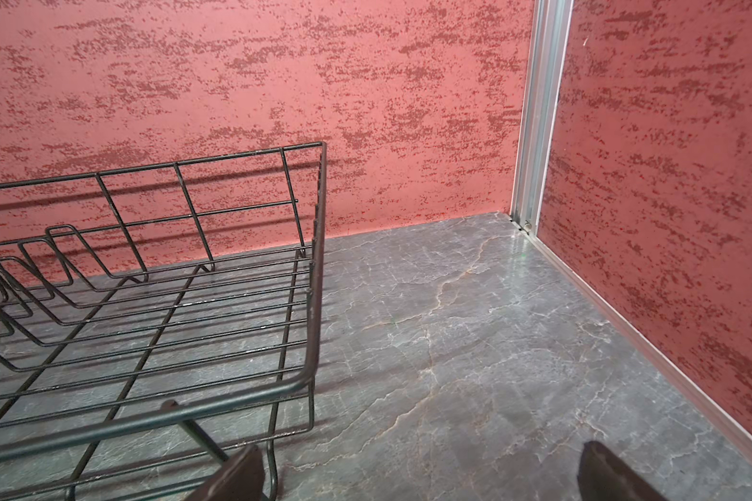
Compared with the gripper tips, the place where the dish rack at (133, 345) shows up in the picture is higher.
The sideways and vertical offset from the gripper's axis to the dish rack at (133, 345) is 10.2 inches left and 3.9 inches down.
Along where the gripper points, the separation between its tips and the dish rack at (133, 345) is 7.2 inches.
